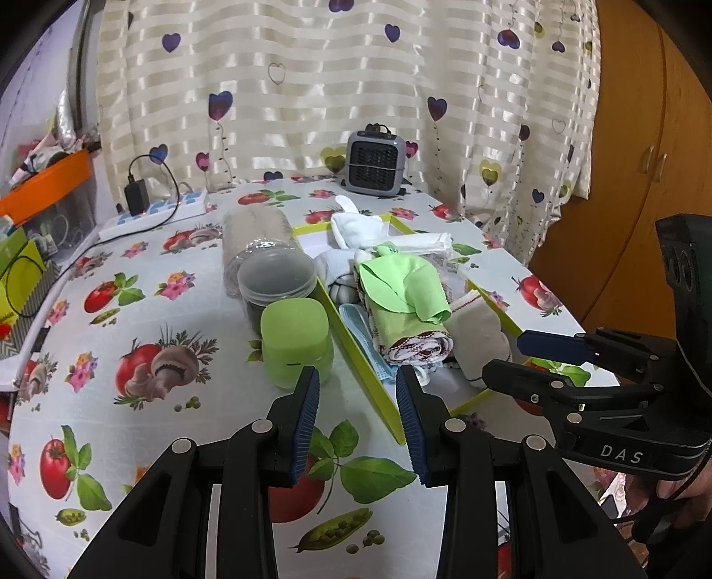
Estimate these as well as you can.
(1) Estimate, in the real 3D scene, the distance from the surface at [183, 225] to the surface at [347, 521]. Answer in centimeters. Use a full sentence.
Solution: Taking depth into account, the surface at [183, 225] and the surface at [347, 521] are 50.0 cm apart.
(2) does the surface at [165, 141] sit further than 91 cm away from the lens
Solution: no
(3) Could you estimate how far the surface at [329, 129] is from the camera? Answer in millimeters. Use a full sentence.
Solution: The surface at [329, 129] appears at a camera distance of 540 mm.
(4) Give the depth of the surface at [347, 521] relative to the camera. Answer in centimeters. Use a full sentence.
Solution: Seen from the camera, the surface at [347, 521] lies at a depth of 13.7 cm.
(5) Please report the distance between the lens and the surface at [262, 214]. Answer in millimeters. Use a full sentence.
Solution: The camera is separated from the surface at [262, 214] by 296 mm.
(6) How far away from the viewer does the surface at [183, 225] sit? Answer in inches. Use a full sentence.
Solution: The surface at [183, 225] sits 16.3 in from the camera.
